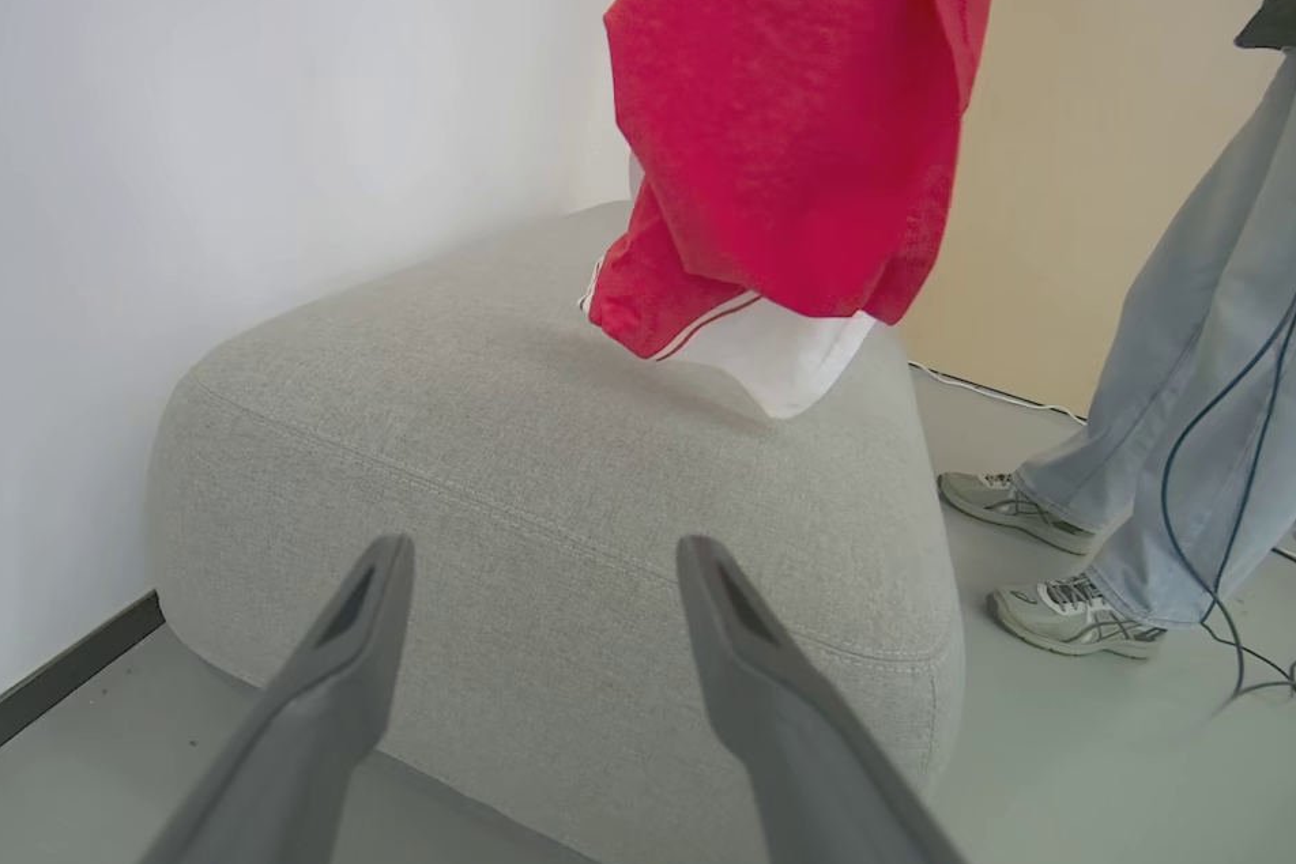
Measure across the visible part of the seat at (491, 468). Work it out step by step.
Actual size ≈ 49.3 cm
Endpoints: (234, 338), (960, 707)
Apparent size = sqrt((960 - 234)^2 + (707 - 338)^2) = 814 px
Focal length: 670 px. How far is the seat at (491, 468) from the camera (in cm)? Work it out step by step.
Depth = focal length * actual size / apparent size = 670 * 49.3 / 814 = 40.6 cm
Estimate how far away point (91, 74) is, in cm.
39.3
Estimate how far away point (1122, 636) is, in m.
0.86
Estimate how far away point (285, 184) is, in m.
0.58
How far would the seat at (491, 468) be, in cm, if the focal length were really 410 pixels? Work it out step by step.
Depth = focal length * actual size / apparent size = 410 * 49.3 / 814 = 24.8 cm
